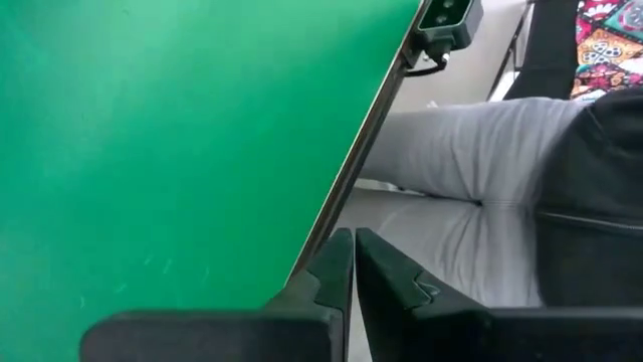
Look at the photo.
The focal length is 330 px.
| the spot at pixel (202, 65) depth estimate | 18.3cm. |
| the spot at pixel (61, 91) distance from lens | 14.4cm. |
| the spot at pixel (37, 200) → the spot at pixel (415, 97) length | 171.6cm. |
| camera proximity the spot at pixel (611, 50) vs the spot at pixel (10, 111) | The spot at pixel (10, 111). |
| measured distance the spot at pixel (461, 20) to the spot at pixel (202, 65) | 21.6cm. |
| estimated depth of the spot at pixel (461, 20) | 27.1cm. |
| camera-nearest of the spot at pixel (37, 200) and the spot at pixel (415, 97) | The spot at pixel (37, 200). |
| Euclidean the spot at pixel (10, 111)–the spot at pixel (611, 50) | 282.8cm. |
